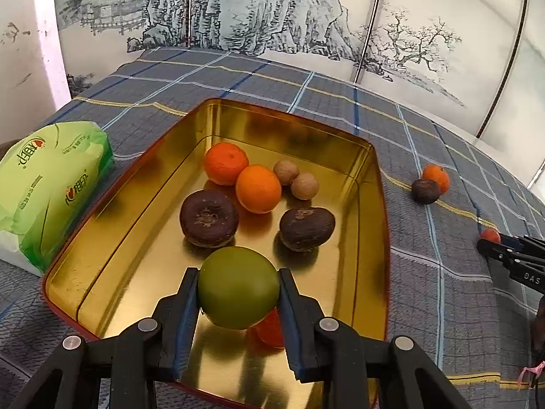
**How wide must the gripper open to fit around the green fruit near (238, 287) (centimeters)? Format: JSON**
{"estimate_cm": 3.5}

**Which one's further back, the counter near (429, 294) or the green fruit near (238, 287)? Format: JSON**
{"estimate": "counter"}

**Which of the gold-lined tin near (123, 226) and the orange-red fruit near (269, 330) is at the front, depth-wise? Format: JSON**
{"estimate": "orange-red fruit"}

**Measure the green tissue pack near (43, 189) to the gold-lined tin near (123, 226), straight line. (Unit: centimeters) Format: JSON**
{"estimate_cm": 6.7}

